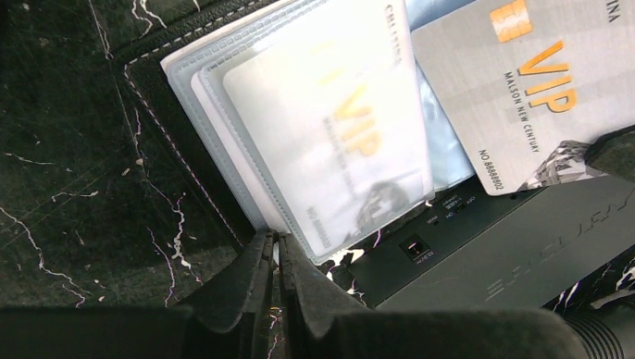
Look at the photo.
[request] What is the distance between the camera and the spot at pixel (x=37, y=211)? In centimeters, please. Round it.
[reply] I'd estimate 11 cm.
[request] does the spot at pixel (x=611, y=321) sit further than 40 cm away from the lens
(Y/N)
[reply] N
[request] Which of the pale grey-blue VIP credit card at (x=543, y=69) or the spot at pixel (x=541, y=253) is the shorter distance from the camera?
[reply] That's the pale grey-blue VIP credit card at (x=543, y=69).
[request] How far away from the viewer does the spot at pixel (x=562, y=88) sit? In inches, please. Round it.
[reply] About 5 in.
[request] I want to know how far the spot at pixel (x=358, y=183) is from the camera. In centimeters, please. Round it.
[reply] Around 14 cm.
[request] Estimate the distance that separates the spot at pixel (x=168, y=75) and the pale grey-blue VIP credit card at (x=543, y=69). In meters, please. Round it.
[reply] Around 0.11 m.
